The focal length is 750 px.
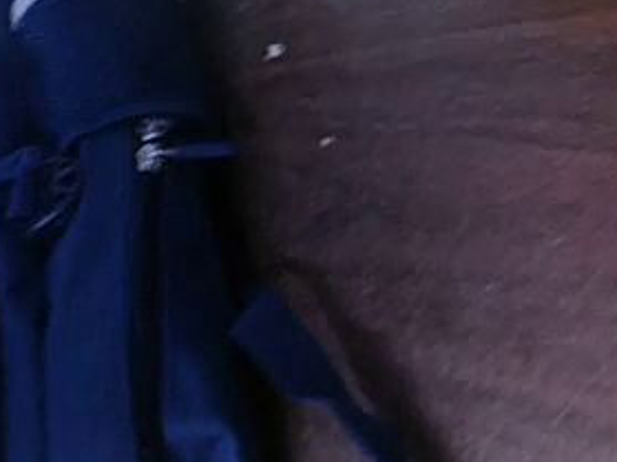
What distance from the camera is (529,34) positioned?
18.0 centimetres

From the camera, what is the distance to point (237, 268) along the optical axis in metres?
0.341

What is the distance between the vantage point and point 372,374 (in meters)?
0.251

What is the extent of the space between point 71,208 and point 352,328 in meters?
0.124

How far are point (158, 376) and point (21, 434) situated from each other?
0.208 feet

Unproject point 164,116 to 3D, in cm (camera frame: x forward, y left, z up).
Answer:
(30.6, 6.0, 4.7)

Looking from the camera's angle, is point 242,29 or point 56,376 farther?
point 242,29

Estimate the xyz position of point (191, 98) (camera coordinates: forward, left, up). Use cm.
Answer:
(31.5, 5.0, 5.6)

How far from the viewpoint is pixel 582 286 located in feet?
0.560

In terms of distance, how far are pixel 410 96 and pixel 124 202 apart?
0.128 meters

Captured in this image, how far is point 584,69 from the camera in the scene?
165mm

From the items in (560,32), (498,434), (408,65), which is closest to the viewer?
(560,32)

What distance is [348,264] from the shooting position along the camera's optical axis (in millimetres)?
259

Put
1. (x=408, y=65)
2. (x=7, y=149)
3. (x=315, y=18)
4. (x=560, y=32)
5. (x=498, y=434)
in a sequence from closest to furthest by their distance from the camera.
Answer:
(x=560, y=32) < (x=498, y=434) < (x=408, y=65) < (x=315, y=18) < (x=7, y=149)

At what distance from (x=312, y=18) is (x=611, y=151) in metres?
0.145

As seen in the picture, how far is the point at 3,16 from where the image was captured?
0.343 m

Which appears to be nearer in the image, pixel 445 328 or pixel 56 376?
pixel 445 328

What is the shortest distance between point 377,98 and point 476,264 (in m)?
0.068

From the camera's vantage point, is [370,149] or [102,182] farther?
[102,182]

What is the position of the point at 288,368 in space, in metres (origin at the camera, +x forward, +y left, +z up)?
(0.259, 0.007, -0.048)

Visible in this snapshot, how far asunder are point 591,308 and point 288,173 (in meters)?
0.151

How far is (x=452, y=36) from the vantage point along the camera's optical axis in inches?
8.11

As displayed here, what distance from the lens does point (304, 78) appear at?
0.916 feet
